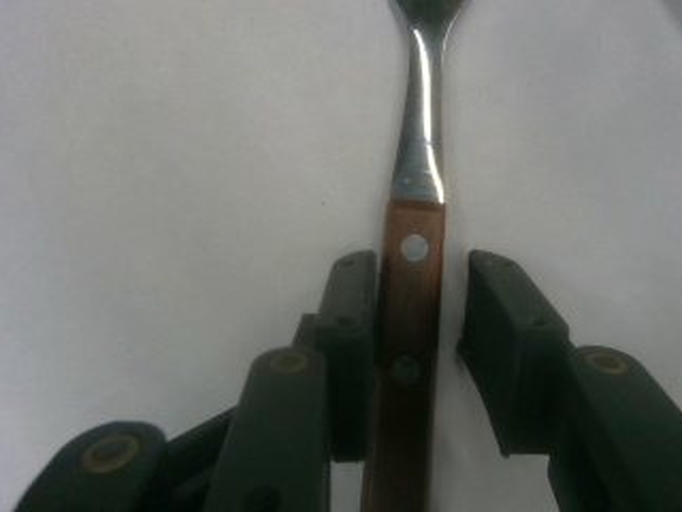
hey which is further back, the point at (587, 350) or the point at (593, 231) The point at (593, 231)
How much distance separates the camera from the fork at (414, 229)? 9cm
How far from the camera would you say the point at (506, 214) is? 11cm
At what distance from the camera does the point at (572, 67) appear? 11cm
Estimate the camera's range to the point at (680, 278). 10cm
